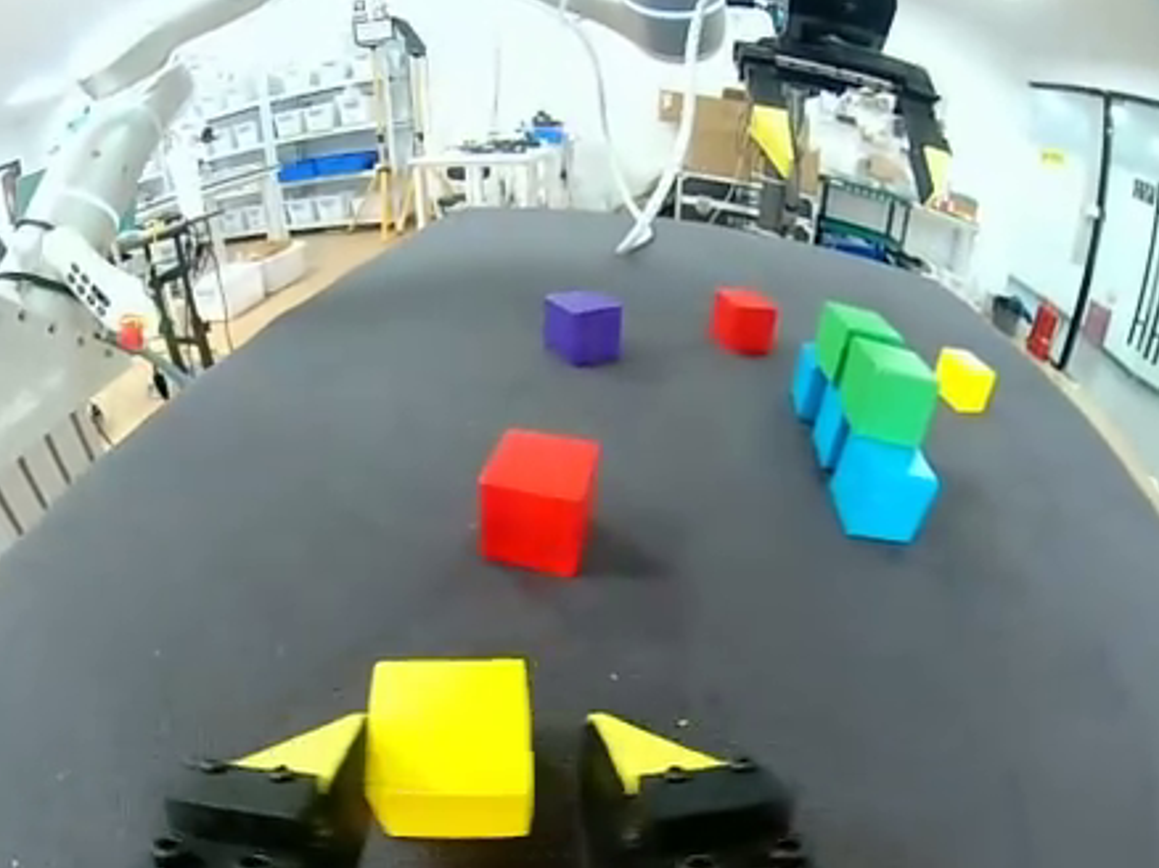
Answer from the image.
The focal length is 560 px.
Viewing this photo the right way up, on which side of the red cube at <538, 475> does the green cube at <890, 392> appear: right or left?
right

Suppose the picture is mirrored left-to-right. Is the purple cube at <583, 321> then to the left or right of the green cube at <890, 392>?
right

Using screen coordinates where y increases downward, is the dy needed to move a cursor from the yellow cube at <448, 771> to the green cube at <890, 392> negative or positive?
negative

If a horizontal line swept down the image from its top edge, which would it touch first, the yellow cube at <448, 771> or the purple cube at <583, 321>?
the purple cube

